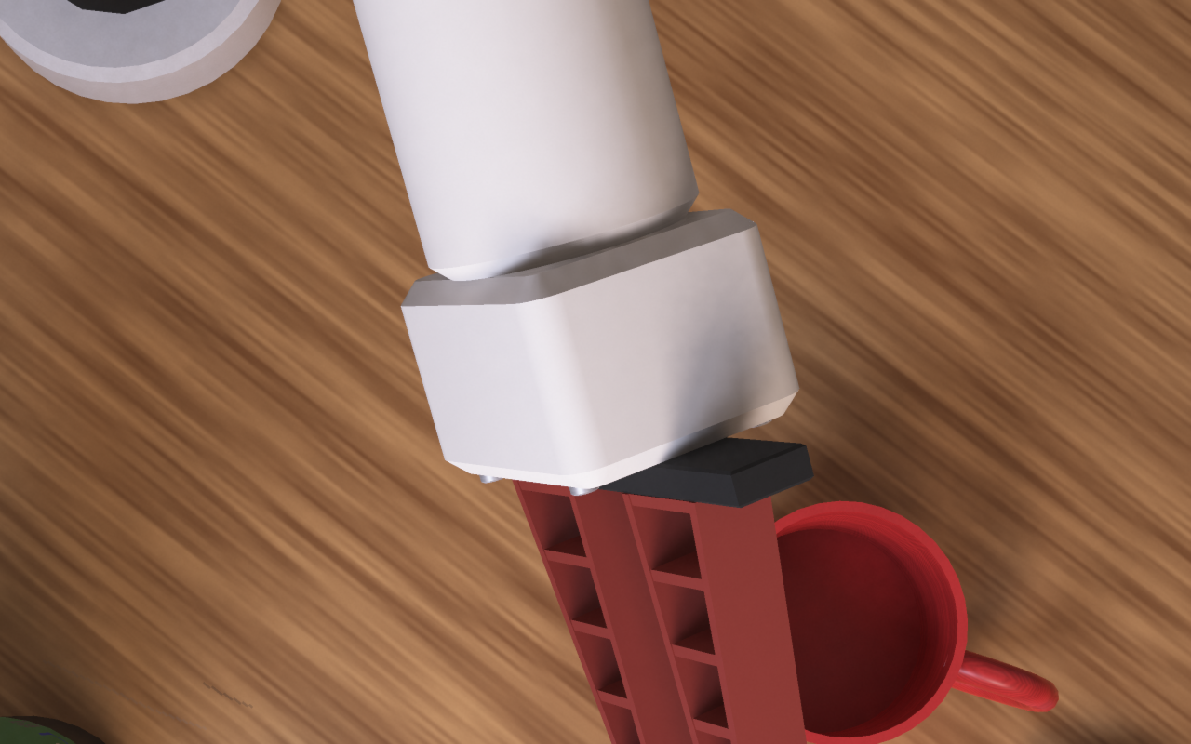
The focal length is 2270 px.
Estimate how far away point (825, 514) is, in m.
0.690
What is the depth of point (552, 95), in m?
0.358
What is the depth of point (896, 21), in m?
0.784
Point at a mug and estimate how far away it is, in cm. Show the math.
Pixel: (881, 627)
Opposite edges: (903, 516), (931, 712)
Size in pixels = sqrt((931 - 903)**2 + (712 - 516)**2) = 198 px
True size ~ 5.9 cm
Distance = focal length * true size / size in pixels = 2270 * 5.9 / 198 = 67.6 cm
